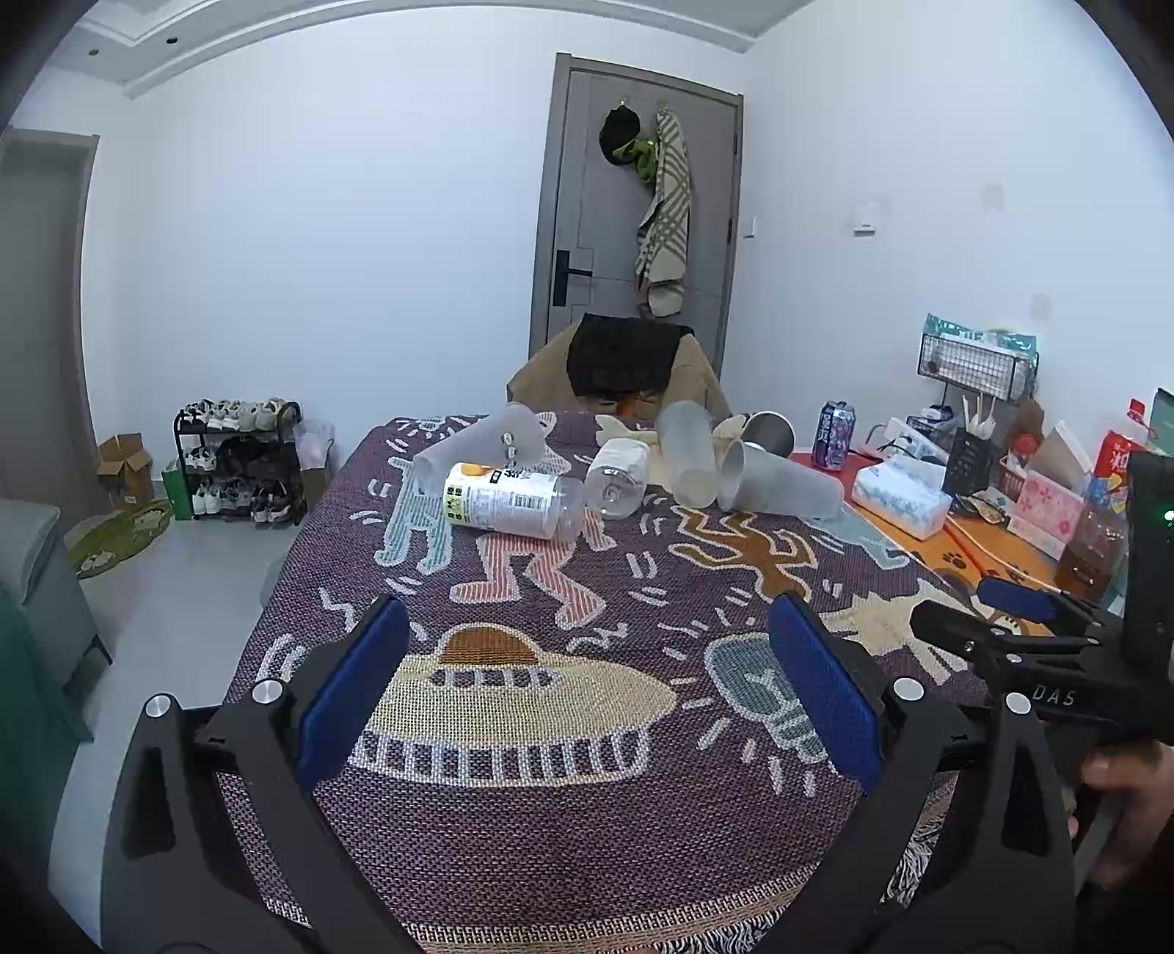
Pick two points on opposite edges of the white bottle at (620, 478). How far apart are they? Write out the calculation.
Real size ≈ 6.4 cm
Edge pixels: (587, 474), (646, 482)
Size in pixels = √((646 − 587)² + (482 − 474)²) = 60 px
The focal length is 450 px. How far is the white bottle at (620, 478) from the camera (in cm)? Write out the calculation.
Depth = focal length × real size / size in pixels = 450 × 6.4 / 60 = 48.0 cm
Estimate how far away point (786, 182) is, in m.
1.378
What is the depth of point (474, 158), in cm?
147.4
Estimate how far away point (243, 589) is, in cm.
125.6
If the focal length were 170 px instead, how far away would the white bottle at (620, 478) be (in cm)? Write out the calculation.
Depth = focal length × real size / size in pixels = 170 × 6.4 / 60 = 18.1 cm
